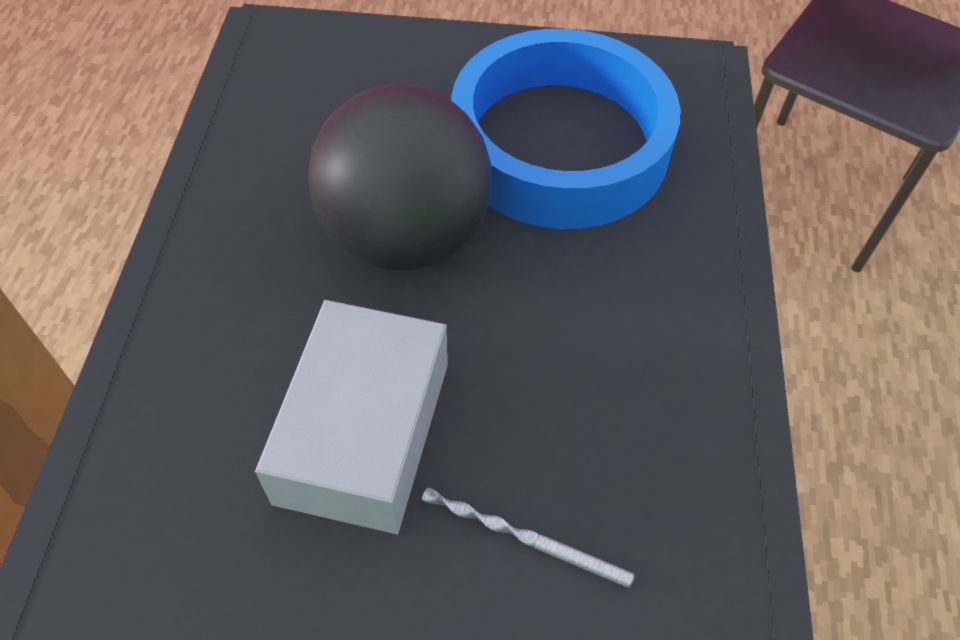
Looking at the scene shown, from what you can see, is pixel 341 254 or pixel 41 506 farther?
pixel 341 254

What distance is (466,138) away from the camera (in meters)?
0.30

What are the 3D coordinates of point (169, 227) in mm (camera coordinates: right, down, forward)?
(-123, -37, 344)

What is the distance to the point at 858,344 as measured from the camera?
2.10 meters

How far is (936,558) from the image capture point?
1.81m

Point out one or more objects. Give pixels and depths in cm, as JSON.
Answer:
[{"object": "box", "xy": [356, 417], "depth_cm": 26.8}]

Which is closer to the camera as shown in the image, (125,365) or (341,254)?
(125,365)

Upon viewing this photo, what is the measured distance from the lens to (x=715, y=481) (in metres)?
0.29

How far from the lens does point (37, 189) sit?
7.635 feet

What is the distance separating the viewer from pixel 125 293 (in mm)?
326

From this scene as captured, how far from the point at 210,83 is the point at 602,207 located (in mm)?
188

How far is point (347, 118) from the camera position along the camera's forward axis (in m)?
0.29

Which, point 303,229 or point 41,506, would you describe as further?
point 303,229

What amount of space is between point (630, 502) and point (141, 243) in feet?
0.69

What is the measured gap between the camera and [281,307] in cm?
32.4

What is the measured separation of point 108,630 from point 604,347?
0.19 metres

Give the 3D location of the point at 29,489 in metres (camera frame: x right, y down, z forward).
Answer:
(-0.564, 0.212, 1.082)

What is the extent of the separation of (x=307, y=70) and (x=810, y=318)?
196.2 cm
